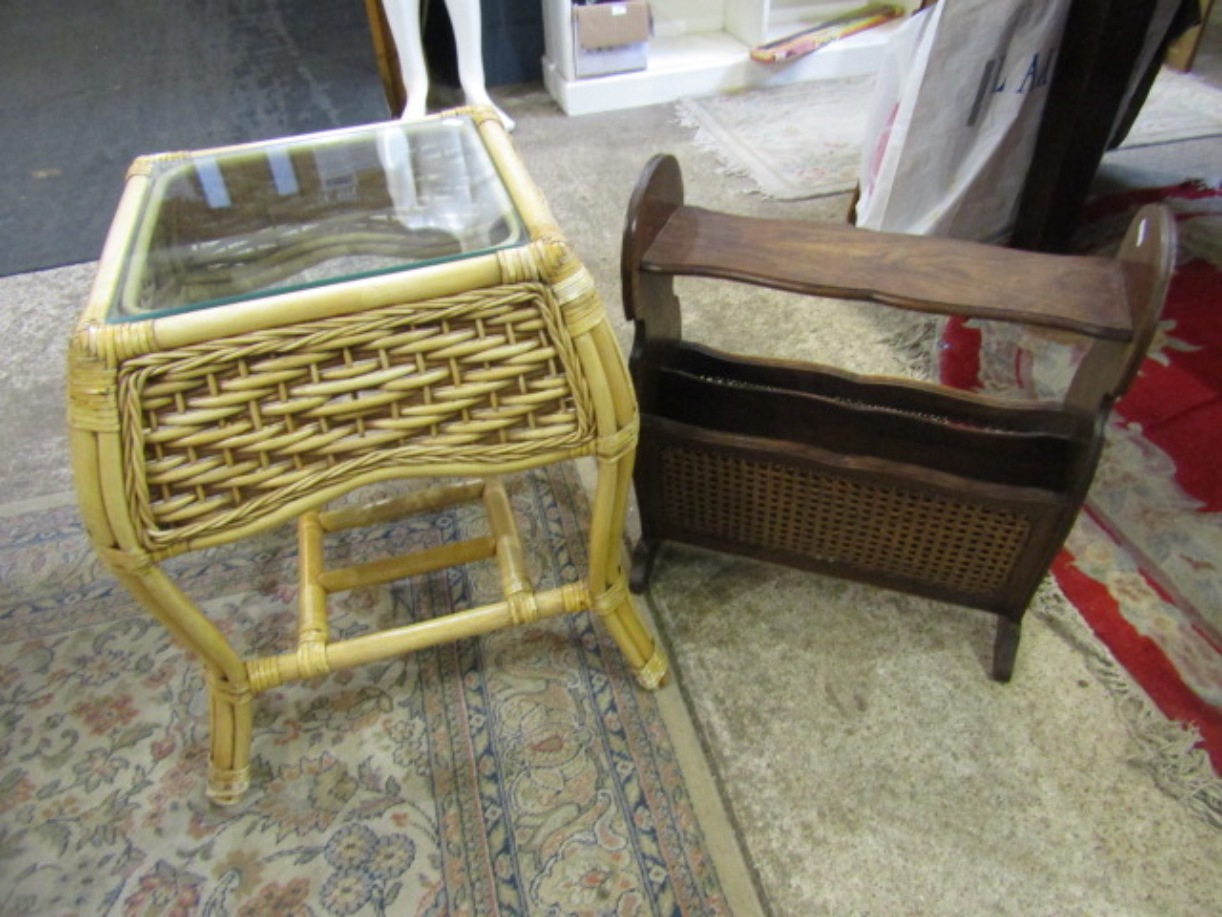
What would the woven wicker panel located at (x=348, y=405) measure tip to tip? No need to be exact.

Roughly 0.37 metres.

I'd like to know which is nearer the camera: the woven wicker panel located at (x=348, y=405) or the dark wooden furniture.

The woven wicker panel.

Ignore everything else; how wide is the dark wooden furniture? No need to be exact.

Roughly 0.48 metres.

